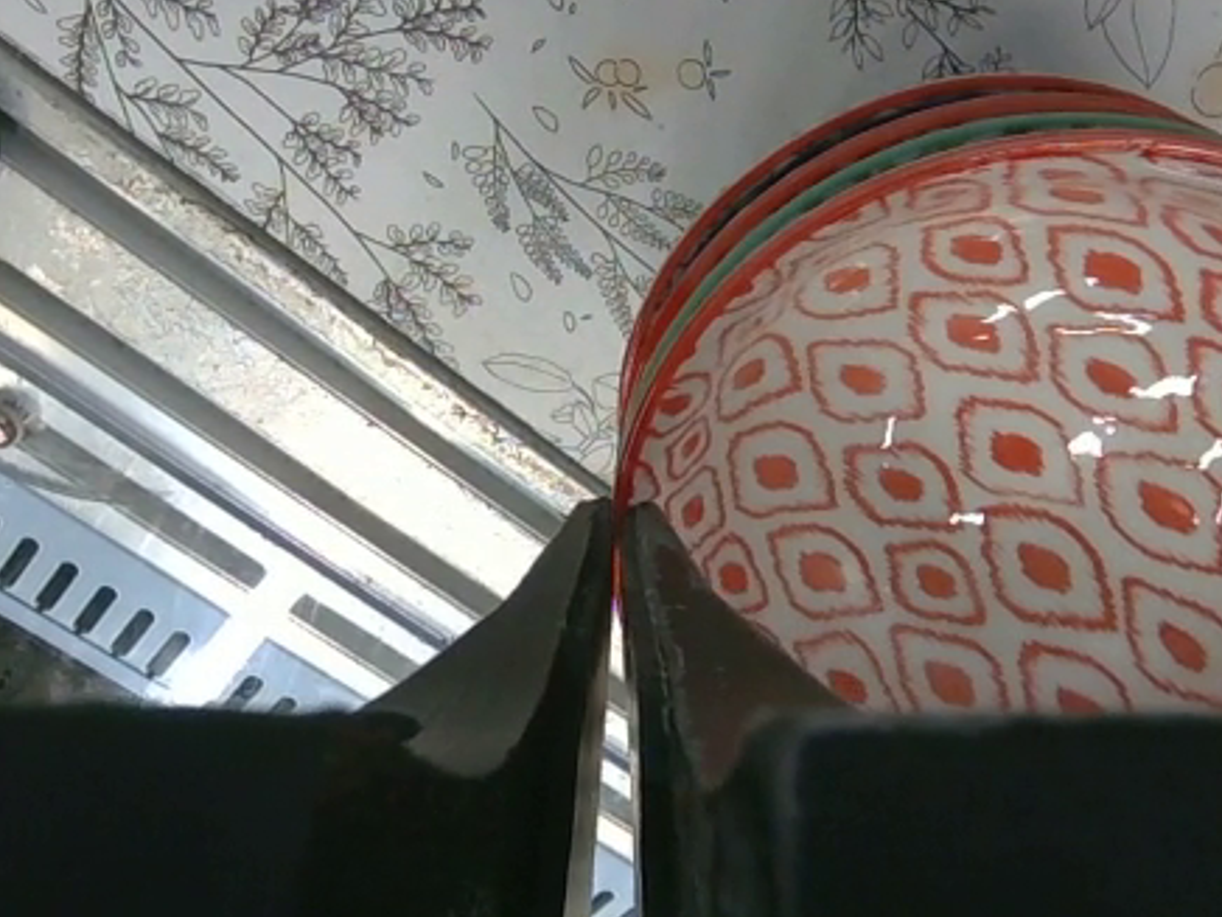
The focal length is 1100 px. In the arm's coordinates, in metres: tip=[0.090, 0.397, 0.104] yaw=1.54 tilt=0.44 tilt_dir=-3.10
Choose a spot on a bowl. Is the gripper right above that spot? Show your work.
Bowl: at (1111, 419)
Going straight down, the gripper lands at: (637, 274)
Offset right in the picture ≈ 0.081 m
Offset up in the picture ≈ -0.005 m
Picture right, in the arm's axes = (cos(yaw), sin(yaw)) = (cos(1.54), sin(1.54)) = (0.031, 1.000)
Picture up, in the arm's axes = (-sin(yaw), cos(yaw)) = (-1.000, 0.031)
Move = offset right * picture right + offset up * picture up = 0.081 * (0.031, 1.000) + (-0.005) * (-1.000, 0.031) = (0.008, 0.081) m
Goal = tip + move = (0.090, 0.397) + (0.008, 0.081) = (0.098, 0.478) m
Length of the move = sqrt(0.008^2 + 0.081^2) = 0.081 m
Lined up (within 0.02 m)? 0.081 >= 0.02, so no
